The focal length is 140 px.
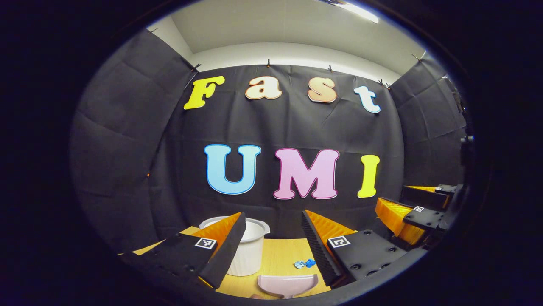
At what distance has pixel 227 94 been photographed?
2.369 feet

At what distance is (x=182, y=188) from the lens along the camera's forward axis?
66.0 cm

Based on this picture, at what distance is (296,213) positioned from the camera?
0.64 m

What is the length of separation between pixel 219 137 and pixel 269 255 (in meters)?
0.72

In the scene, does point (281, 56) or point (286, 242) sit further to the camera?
point (281, 56)

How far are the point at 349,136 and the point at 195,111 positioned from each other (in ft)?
3.07

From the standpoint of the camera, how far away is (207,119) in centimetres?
70.9

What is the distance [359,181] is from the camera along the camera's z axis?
642mm

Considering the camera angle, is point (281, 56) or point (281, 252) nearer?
point (281, 252)

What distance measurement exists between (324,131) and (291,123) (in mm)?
186

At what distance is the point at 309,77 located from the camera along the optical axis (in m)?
0.73

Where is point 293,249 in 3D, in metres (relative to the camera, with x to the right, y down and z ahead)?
(0.108, 0.522, 0.511)

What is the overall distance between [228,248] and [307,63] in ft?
4.00

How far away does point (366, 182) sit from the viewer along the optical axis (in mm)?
631

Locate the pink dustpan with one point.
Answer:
(288, 284)

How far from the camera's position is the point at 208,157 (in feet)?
2.22

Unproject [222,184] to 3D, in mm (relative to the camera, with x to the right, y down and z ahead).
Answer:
(-254, 170, 660)
